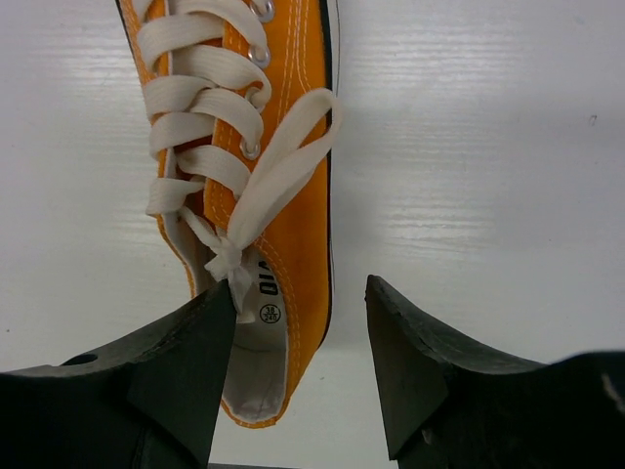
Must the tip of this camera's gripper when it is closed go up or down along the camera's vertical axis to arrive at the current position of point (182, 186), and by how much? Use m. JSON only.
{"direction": "up", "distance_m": 0.035}

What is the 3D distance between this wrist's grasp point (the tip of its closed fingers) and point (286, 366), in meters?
0.036

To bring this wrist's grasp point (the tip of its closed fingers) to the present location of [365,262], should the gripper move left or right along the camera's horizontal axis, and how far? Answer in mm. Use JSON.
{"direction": "right", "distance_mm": 33}

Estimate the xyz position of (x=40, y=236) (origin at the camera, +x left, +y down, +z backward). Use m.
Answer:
(0.154, 0.000, -0.215)

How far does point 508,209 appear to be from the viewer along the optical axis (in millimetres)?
200

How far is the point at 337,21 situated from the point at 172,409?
16.8cm

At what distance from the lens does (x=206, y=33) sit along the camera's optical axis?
4.97 inches

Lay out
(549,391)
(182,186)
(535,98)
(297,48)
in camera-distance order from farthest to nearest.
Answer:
(535,98) > (297,48) > (182,186) > (549,391)

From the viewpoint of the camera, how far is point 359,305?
222mm

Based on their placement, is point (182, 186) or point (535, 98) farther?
point (535, 98)

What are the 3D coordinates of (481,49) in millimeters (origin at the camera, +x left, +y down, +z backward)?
(-77, -86, -175)

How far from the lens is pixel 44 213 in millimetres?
210

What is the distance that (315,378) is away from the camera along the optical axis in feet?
0.787

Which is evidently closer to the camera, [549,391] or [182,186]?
[549,391]

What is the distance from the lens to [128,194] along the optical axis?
20.5cm

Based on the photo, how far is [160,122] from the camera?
0.120 meters

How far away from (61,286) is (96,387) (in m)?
0.208

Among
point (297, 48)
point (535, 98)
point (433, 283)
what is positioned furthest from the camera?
point (433, 283)

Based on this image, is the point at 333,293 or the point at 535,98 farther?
the point at 333,293

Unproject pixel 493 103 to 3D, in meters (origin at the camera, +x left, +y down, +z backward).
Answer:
(-0.085, -0.064, -0.183)

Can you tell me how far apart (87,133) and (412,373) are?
7.68 inches

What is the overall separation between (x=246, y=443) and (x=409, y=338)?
22.0cm

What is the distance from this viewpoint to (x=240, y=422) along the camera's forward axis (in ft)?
0.525

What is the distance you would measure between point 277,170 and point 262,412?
0.101 m

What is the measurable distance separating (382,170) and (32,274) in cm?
20.8

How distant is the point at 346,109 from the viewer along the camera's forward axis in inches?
7.34

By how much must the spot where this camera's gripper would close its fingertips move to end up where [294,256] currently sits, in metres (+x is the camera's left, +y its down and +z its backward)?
(0.003, -0.011, -0.007)
